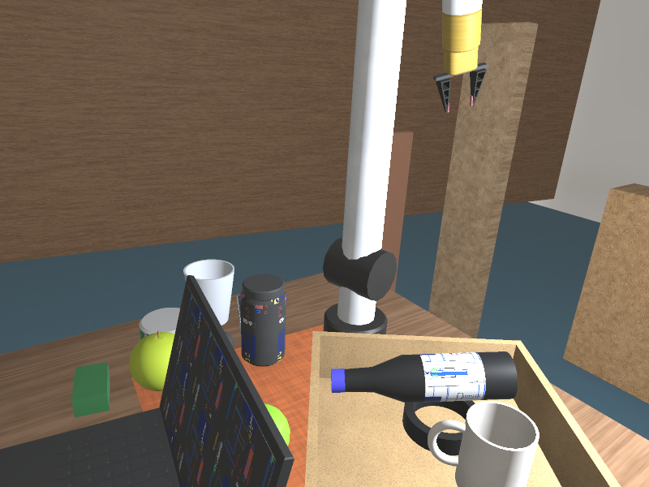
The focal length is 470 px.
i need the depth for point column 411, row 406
61.1 centimetres.
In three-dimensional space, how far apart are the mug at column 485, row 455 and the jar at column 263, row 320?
33.8 centimetres.
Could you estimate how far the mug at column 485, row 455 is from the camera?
48.2 centimetres.
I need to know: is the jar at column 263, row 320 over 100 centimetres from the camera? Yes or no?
No.
